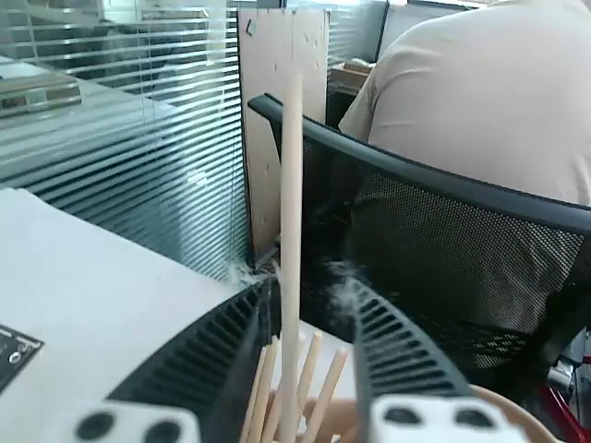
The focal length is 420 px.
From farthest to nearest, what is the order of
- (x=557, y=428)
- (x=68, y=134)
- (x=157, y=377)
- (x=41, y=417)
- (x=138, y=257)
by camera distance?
(x=557, y=428), (x=68, y=134), (x=138, y=257), (x=41, y=417), (x=157, y=377)

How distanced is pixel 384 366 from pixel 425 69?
0.622 metres

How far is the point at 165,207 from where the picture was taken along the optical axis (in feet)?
3.284

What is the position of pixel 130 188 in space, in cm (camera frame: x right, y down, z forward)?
(-38.1, -7.2, 91.1)

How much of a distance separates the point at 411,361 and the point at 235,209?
1.141m

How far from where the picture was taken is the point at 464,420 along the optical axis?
0.249 feet

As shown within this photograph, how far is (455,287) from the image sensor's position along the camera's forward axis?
585 millimetres

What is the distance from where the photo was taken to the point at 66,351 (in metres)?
0.392

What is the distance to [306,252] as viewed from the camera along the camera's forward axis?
71.5cm

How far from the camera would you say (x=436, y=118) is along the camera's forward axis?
2.003 feet

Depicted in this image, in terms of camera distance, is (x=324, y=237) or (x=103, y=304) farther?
(x=324, y=237)

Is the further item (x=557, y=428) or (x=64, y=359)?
(x=557, y=428)

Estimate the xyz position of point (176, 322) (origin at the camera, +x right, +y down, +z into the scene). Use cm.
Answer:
(-13.5, 10.6, 43.8)

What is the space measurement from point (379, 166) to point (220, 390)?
0.369 m

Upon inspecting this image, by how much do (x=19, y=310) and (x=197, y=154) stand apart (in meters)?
0.657

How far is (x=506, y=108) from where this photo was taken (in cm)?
56.8

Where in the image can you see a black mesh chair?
(443, 212)

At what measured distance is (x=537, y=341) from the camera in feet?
1.915
